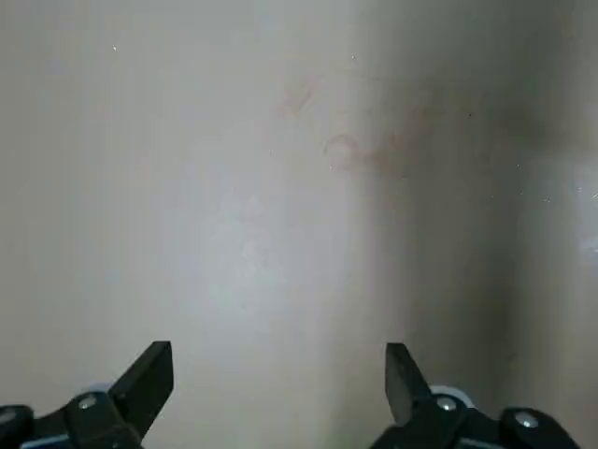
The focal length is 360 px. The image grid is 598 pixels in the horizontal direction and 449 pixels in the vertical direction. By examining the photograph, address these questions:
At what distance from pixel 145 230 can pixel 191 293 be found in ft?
0.423

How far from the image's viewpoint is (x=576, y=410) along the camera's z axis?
0.612 meters

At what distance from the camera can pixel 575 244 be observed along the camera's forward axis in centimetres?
56.6

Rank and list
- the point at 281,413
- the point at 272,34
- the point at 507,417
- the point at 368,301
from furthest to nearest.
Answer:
the point at 281,413
the point at 368,301
the point at 272,34
the point at 507,417

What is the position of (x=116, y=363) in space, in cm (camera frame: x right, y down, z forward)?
(-33.0, 23.9, 64.3)

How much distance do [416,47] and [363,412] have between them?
0.603 metres

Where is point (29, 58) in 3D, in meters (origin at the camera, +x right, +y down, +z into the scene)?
(-0.423, -0.267, 0.561)

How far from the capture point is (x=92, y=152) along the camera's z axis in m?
0.581

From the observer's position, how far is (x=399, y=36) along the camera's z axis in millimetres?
530

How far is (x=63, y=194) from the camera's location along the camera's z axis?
1.952 ft

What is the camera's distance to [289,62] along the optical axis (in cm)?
54.4

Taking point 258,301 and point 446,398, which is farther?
point 258,301

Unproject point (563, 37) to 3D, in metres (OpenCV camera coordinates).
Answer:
(0.379, -0.276, 0.518)

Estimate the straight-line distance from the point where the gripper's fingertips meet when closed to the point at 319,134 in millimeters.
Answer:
451

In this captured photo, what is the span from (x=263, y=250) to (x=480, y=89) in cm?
41.2

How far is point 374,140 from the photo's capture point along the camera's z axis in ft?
1.826

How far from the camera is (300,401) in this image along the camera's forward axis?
63.7 centimetres

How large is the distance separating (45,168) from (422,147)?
608 mm

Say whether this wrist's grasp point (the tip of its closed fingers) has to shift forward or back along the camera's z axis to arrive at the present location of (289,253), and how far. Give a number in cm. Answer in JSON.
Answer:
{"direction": "forward", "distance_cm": 43.7}

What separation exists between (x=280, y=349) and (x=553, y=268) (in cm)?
46.4

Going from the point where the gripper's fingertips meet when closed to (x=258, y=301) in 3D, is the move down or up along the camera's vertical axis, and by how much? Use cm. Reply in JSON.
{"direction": "down", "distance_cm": 7.0}

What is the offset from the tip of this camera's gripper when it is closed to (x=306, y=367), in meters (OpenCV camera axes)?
(0.019, 0.187, 0.469)

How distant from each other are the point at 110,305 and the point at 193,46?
0.449 metres

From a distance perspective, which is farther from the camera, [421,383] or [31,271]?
[31,271]

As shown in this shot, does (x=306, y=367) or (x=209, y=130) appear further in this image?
(x=306, y=367)

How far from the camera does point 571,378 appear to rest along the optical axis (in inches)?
23.76

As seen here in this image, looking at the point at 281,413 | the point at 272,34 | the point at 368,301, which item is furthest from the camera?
the point at 281,413
